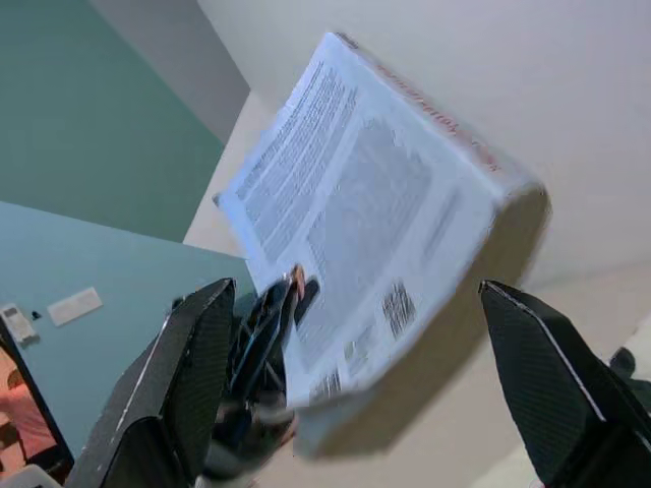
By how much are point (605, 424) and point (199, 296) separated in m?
0.081

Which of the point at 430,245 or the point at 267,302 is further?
the point at 267,302

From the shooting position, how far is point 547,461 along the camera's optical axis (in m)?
0.080

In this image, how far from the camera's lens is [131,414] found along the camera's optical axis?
0.213ft

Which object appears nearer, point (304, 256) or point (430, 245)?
point (430, 245)

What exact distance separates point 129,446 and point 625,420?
0.252ft

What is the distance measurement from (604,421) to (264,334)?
0.177 metres

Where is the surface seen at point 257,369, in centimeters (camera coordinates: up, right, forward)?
(-7.4, -3.7, 22.6)

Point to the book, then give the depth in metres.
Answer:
(376, 214), 0.199 metres

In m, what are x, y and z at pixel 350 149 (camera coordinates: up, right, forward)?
(0.047, 0.014, 0.230)

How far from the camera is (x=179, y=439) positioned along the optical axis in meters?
0.071

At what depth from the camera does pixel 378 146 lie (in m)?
0.210

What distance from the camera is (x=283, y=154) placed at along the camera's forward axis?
28.6 cm

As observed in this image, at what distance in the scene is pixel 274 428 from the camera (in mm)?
232

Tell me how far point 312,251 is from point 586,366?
0.170 m

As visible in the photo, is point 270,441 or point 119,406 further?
point 270,441

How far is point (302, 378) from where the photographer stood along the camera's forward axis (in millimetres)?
201

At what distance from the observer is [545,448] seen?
8.1cm
